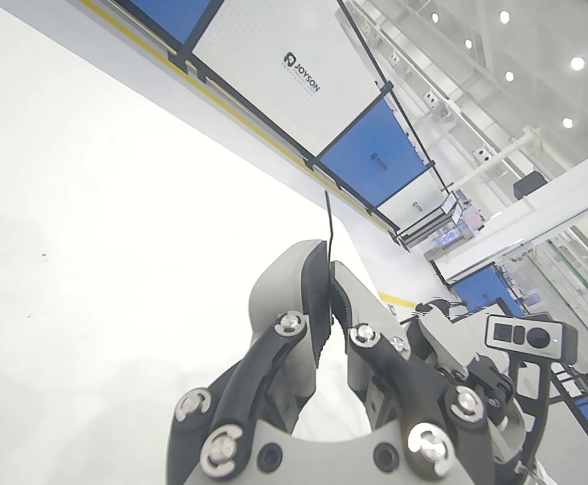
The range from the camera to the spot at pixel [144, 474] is 7.3 inches.
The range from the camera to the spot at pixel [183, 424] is 2.9 inches.
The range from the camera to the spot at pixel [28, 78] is 12.5 inches.
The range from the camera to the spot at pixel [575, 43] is 119.2 inches.
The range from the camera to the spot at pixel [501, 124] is 175.8 inches.
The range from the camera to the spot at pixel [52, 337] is 7.9 inches.
